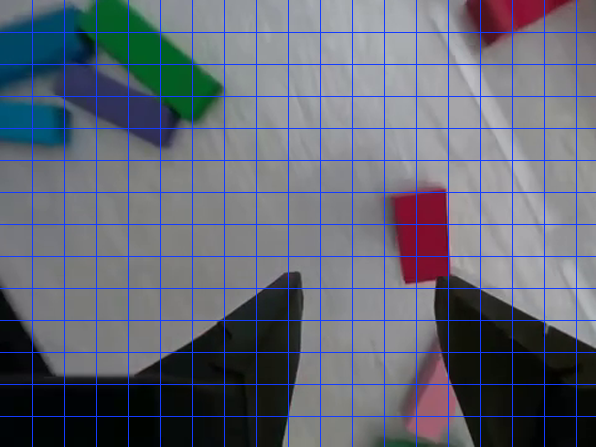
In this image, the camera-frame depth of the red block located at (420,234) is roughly ten inches.
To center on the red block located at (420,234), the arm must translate right.
